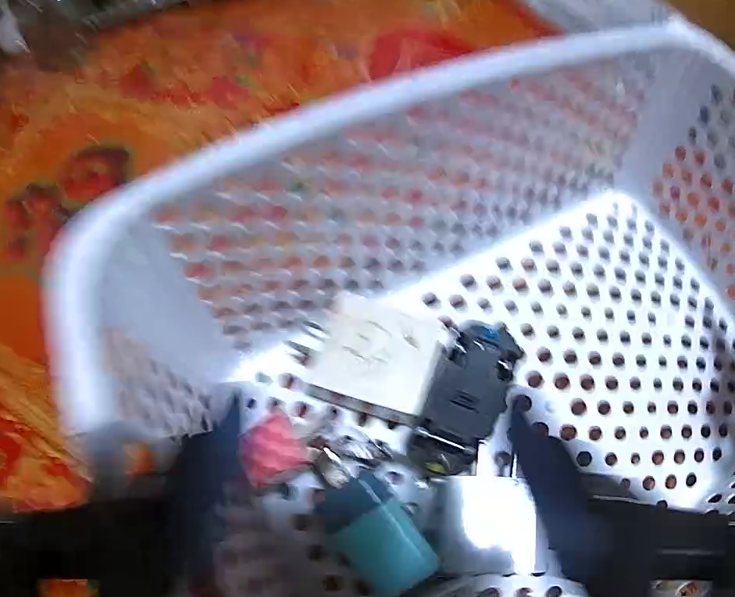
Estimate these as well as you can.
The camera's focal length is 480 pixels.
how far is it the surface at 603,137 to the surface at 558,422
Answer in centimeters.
Measured point to point, the surface at 603,137 and the surface at 558,422 are 15.5cm apart.
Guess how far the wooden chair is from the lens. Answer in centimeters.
I don't see a wooden chair.
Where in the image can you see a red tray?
I can't see the red tray here.
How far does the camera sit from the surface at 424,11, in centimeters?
Looking through the camera, the surface at 424,11 is about 42.2cm away.
